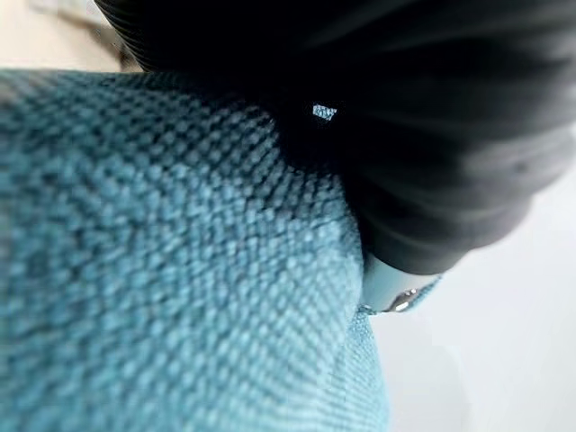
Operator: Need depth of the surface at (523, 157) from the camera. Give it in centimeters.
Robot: 5.5 cm.
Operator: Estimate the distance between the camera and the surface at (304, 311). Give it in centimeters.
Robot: 5.9 cm.
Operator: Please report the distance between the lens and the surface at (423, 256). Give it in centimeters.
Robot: 7.5 cm.
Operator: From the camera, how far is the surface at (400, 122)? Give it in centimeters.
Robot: 5.6 cm.
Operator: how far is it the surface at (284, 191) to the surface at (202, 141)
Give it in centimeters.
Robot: 1.9 cm.
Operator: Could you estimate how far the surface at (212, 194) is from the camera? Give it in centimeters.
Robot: 5.3 cm.
